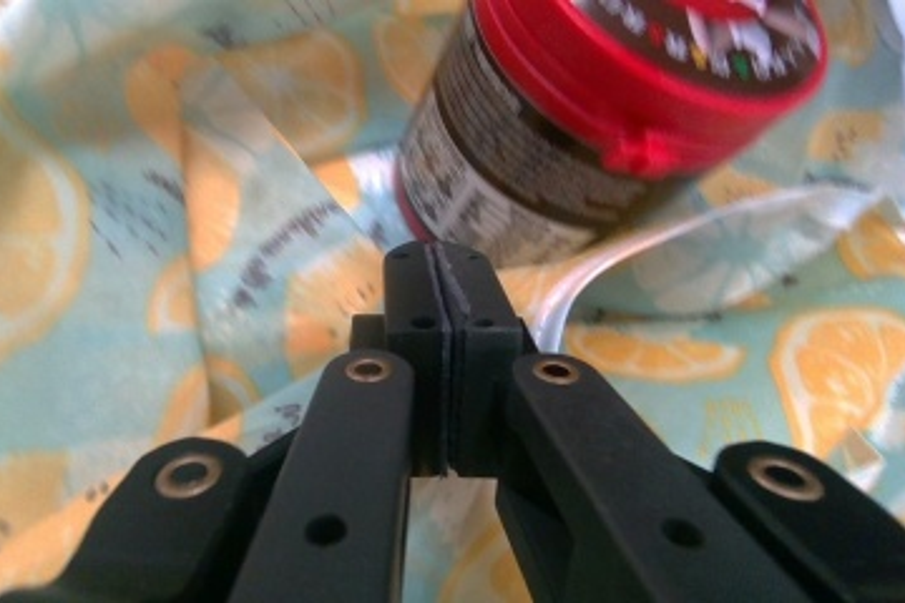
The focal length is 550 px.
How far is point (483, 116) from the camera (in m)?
0.101
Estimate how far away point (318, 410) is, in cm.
6.9
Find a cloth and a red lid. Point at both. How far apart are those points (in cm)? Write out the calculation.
Cloth: pixel (134, 224), depth ≈ 9.5 cm
Red lid: pixel (667, 81), depth ≈ 8.3 cm
Difference across the image ≈ 9.0 cm
Depth difference = 9.5 - 8.3 = 1.2 cm
Straight-line distance = √(difference across the image² + depth difference²) = √(9.0² + 1.2²) = 9.1 cm
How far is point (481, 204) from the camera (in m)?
0.109
